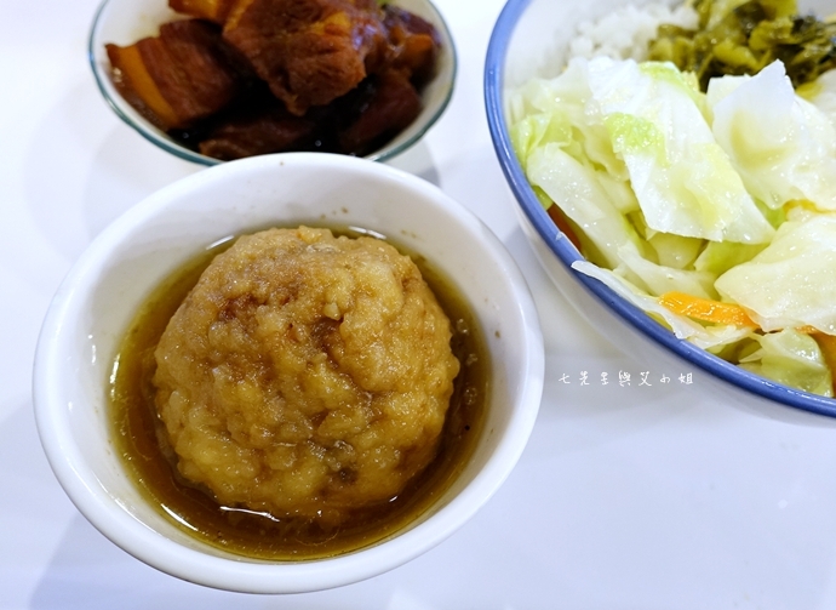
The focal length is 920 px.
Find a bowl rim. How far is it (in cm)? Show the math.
Location: (251, 568)
Edges: (36, 418), (542, 389)
Span in pixels = sqrt((542 - 36)**2 + (418 - 389)**2) = 507 px
Physical span ~ 10.7 cm
Depth = focal length * physical span / span in pixels = 920 * 10.7 / 507 = 19.4 cm
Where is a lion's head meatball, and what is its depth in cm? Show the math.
Location: (307, 375)
Edges: (173, 448), (435, 302)
Span in pixels = sqrt((435 - 173)**2 + (448 - 302)**2) = 300 px
Physical span ~ 6.7 cm
Depth = focal length * physical span / span in pixels = 920 * 6.7 / 300 = 20.5 cm
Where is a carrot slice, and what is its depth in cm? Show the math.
Location: (706, 309)
Edges: (659, 297), (756, 324)
Span in pixels = sqrt((756 - 659)**2 + (324 - 297)**2) = 101 px
Physical span ~ 2.5 cm
Depth = focal length * physical span / span in pixels = 920 * 2.5 / 101 = 22.8 cm
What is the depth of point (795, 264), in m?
0.228
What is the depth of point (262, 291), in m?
0.205
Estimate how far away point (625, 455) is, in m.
0.242
